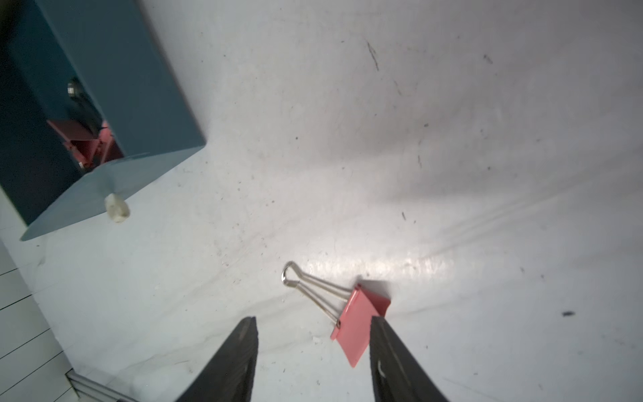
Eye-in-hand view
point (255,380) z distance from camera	9 inches
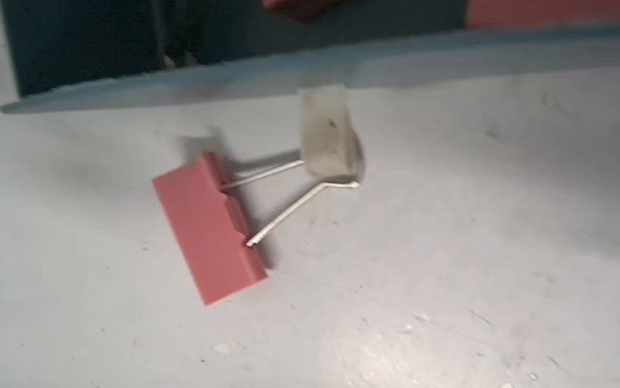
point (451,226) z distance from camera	6 inches
